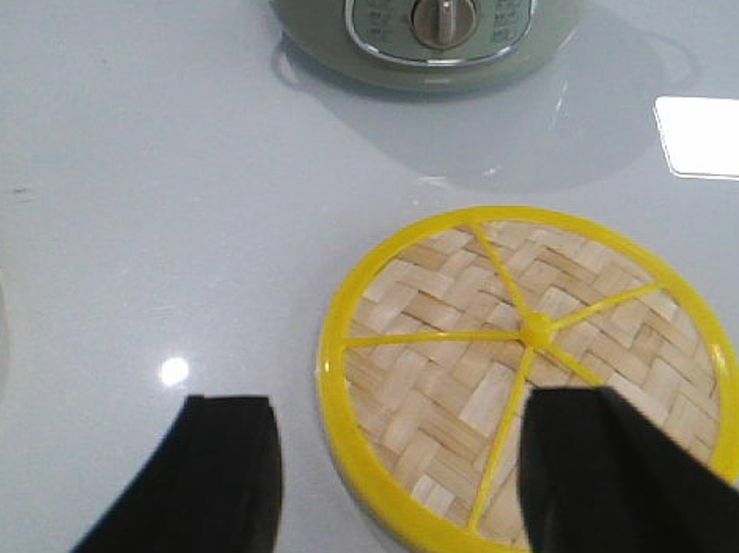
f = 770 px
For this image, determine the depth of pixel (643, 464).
It's 8.8 cm away.
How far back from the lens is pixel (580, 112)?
Maybe 56.3 cm.
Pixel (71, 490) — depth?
Pixel (71, 490) sits about 38.7 cm away.
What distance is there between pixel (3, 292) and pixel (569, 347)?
approx 32.0 cm
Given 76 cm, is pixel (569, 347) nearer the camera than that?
Yes
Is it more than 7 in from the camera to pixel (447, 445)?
Yes
